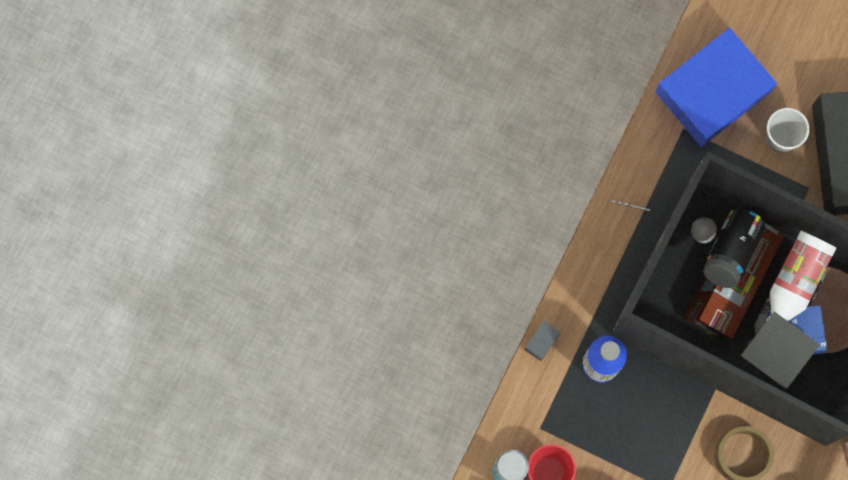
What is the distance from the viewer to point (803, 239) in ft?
11.354

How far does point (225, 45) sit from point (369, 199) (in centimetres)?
44.9

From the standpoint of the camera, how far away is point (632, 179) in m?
3.677

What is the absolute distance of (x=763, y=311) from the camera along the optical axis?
11.681 feet

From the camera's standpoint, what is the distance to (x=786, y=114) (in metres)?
3.640

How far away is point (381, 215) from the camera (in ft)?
14.762

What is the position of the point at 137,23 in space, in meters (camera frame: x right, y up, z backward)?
(-0.604, 0.457, -4.570)

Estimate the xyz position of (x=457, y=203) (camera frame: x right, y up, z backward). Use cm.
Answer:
(7.0, 7.6, -450.5)

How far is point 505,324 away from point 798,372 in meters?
1.096

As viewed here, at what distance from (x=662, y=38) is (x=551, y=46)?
23.5cm

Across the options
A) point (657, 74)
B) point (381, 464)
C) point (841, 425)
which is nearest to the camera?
point (841, 425)

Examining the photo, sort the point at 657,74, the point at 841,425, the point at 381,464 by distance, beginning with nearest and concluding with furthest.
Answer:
the point at 841,425, the point at 657,74, the point at 381,464

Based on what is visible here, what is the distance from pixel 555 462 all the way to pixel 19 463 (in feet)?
4.349

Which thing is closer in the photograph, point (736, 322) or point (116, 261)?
point (736, 322)

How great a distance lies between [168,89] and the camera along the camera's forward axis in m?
4.545

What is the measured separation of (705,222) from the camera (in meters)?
3.620

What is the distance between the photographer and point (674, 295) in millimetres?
3638

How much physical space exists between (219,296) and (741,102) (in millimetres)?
1313

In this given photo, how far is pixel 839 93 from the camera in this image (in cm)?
362.1

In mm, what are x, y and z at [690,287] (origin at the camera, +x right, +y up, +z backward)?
(448, -80, -3641)

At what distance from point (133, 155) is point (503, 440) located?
4.220 ft

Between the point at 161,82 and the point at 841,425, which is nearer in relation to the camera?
the point at 841,425
